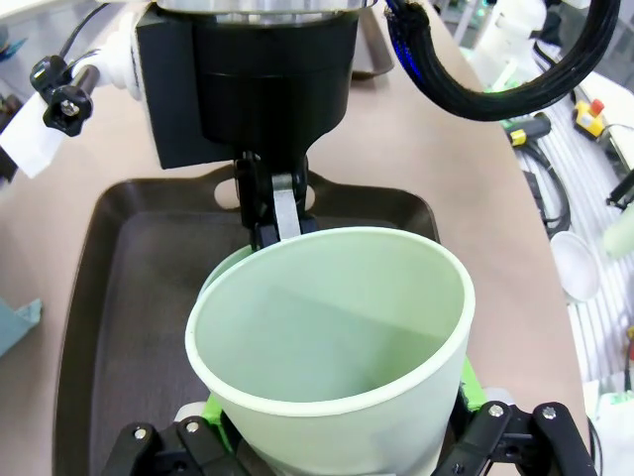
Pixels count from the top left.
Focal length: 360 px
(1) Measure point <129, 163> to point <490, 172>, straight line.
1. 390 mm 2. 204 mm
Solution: 1
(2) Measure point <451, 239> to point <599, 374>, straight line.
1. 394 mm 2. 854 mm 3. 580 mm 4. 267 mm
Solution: 1
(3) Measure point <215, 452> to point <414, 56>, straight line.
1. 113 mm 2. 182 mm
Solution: 2
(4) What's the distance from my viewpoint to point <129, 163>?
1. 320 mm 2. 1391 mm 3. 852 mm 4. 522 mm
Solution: 1
